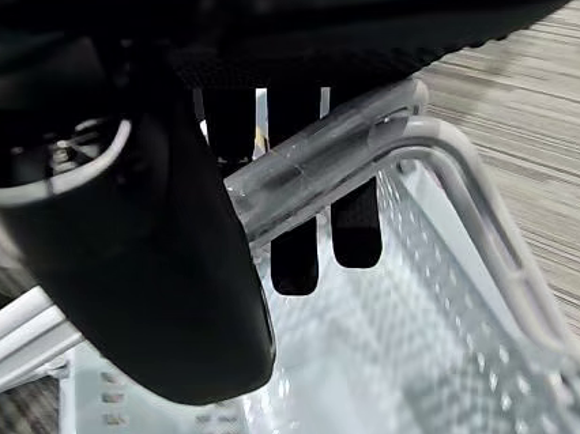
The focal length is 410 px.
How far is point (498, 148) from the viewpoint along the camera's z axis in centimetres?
98.2

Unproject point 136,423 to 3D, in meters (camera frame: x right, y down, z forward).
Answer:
(-0.105, 0.141, 0.276)

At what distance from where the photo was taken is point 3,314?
0.118 meters

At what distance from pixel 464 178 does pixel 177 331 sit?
0.284 feet

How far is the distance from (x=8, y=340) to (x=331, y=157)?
109 millimetres

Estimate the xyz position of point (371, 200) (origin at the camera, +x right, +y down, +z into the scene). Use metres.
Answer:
(0.022, -0.005, 0.117)

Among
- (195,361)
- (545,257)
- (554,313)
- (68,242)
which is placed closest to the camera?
(68,242)

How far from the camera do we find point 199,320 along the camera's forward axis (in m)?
0.066

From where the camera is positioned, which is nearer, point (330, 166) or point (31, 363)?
point (330, 166)

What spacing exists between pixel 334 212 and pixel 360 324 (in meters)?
0.322

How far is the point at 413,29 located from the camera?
0.058 m

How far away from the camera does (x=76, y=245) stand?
0.051m

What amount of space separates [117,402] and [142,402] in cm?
2.1

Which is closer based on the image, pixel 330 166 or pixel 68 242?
pixel 68 242

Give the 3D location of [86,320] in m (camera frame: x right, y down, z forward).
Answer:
(-0.030, 0.015, 0.058)

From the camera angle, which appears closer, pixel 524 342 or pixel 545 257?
pixel 524 342

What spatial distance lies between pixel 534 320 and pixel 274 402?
338 millimetres

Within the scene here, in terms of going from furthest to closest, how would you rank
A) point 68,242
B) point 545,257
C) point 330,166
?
point 545,257 → point 330,166 → point 68,242

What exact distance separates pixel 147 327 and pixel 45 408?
0.762m

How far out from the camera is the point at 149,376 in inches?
2.79

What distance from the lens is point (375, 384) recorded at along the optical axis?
1.287 feet

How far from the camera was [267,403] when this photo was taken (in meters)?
0.419

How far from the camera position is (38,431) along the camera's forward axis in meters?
0.628
